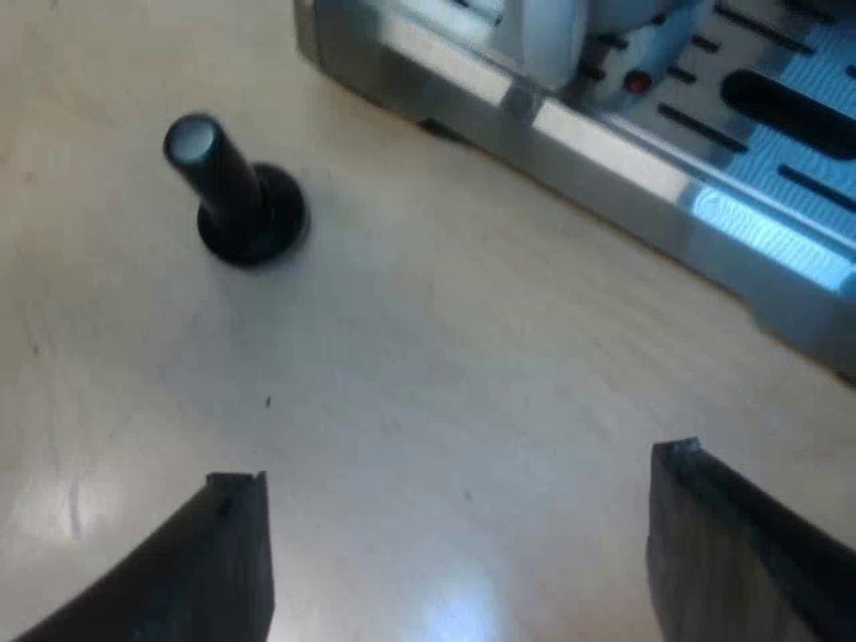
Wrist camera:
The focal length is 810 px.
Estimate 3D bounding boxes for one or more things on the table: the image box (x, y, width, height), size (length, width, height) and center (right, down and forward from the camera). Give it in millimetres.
1. black coffee tamper: [163, 114, 146, 152], [47, 40, 69], [-81, -54, 350] mm

